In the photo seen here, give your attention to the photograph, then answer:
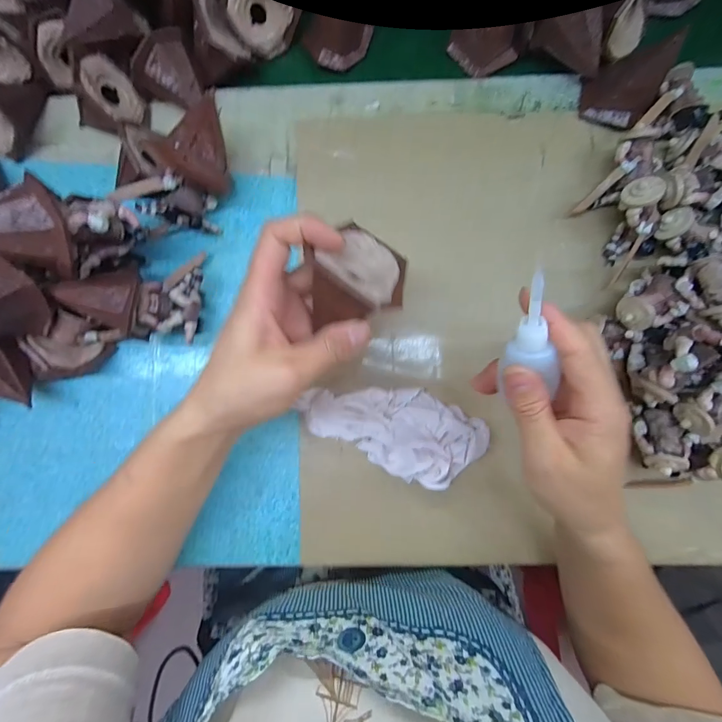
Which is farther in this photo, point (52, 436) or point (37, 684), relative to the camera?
point (52, 436)

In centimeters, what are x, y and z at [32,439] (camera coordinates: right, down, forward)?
(-30.2, 7.2, 33.1)

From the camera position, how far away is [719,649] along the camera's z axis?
0.462 meters

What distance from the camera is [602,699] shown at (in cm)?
26.4

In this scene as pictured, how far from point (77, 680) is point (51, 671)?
0.55 inches

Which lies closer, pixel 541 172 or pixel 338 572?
pixel 541 172

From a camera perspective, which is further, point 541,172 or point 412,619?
point 541,172

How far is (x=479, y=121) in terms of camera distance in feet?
1.101

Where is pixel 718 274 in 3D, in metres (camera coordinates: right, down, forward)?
(0.246, -0.059, 0.248)

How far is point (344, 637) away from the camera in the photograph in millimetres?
218

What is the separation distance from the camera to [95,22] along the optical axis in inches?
11.45

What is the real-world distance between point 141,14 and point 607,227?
0.455 meters

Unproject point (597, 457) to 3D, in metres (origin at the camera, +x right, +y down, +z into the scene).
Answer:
(0.125, 0.051, 0.191)

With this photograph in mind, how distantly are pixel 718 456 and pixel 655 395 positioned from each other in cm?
7.5

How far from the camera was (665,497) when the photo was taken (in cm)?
30.5

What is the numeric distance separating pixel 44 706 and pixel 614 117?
55.7cm

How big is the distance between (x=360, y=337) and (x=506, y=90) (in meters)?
0.299

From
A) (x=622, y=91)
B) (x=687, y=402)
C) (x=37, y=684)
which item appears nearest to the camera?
(x=37, y=684)

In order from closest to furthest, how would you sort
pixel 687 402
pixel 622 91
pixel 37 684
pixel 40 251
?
pixel 37 684, pixel 40 251, pixel 687 402, pixel 622 91

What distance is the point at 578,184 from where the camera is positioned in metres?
0.325

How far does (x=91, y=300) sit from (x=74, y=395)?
117 millimetres

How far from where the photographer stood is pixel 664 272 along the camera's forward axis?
0.287m

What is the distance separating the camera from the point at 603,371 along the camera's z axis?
19.4 cm
